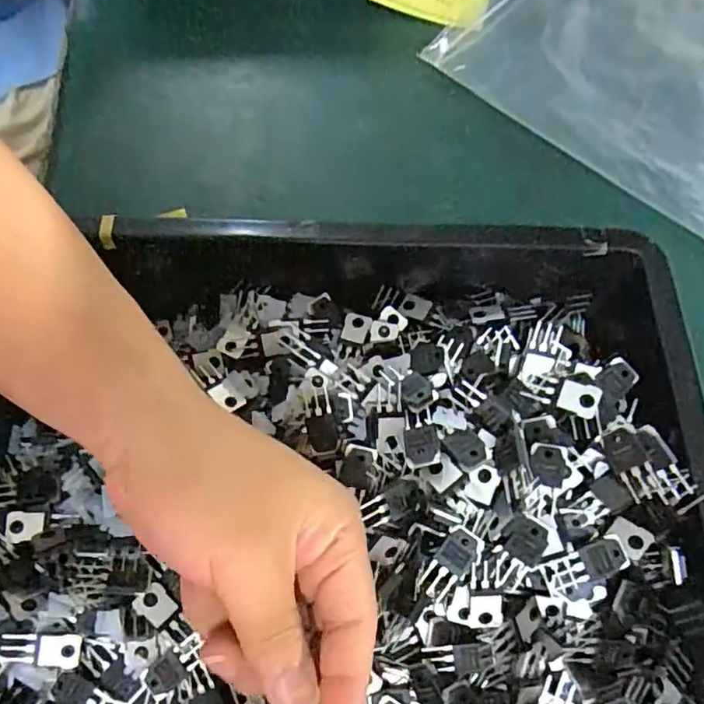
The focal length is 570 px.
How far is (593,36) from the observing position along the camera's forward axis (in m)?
0.52

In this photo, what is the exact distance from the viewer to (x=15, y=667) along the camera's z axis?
0.800ft

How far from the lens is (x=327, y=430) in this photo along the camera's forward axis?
286mm

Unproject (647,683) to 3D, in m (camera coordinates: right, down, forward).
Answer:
(0.136, 0.154, 0.253)

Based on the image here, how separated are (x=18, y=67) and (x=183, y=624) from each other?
24.45 inches

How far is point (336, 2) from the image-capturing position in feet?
1.76

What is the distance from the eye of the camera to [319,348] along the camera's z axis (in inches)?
12.68

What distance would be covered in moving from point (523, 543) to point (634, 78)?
413 millimetres

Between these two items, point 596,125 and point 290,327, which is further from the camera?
point 596,125

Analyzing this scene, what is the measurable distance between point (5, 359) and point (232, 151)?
0.26 m

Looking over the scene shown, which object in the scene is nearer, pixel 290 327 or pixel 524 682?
pixel 524 682

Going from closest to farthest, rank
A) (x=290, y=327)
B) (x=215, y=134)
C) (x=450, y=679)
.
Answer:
(x=450, y=679), (x=290, y=327), (x=215, y=134)

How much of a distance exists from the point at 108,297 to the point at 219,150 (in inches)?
9.51

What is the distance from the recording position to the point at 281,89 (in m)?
0.47

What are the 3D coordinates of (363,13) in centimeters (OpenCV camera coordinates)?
(0.8, -28.3, 53.6)

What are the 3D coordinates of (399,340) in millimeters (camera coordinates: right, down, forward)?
(26, -4, 326)

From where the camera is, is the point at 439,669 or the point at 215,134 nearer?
the point at 439,669

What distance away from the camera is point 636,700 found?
252 millimetres

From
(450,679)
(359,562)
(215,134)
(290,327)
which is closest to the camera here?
(359,562)

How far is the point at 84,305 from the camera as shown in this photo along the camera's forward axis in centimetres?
23.1

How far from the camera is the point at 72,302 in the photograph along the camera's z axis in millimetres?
231

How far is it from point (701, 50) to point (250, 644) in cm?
57.6

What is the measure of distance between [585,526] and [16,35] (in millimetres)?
703
